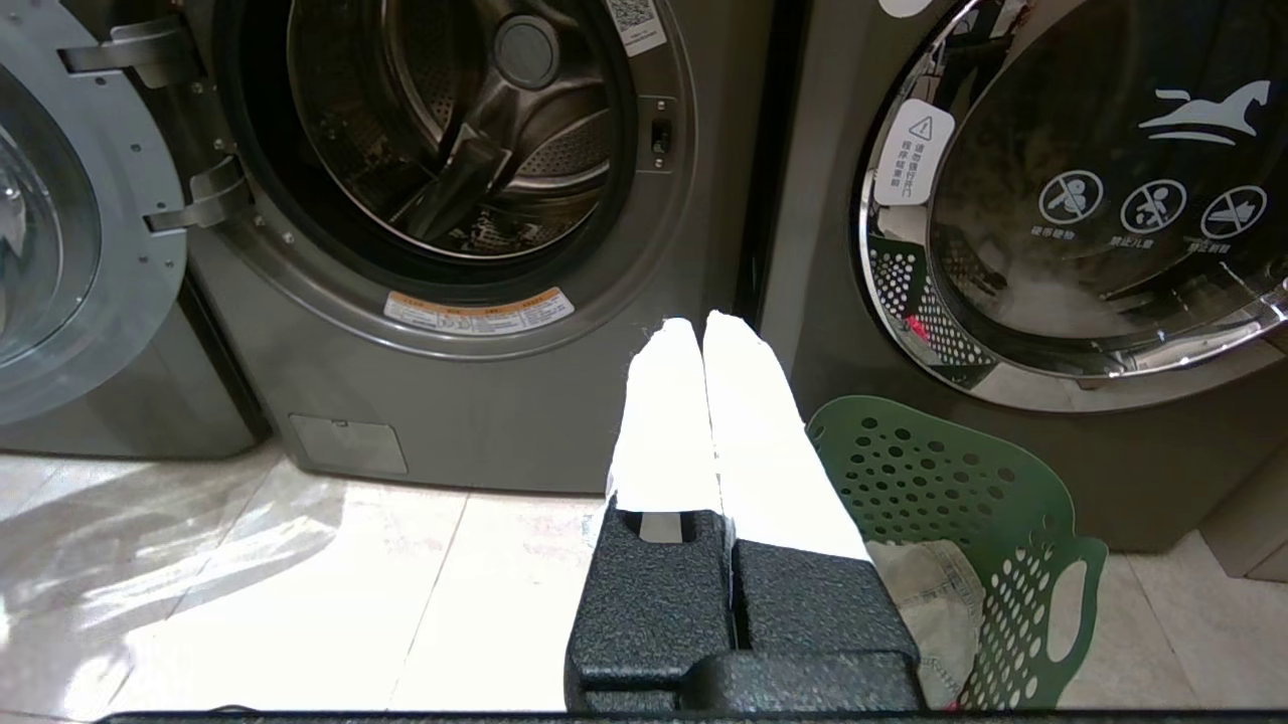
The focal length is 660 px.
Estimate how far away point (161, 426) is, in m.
1.026
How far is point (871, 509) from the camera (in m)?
0.855
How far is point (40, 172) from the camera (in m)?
0.617
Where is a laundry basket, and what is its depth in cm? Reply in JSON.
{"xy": [956, 513], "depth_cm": 80.1}
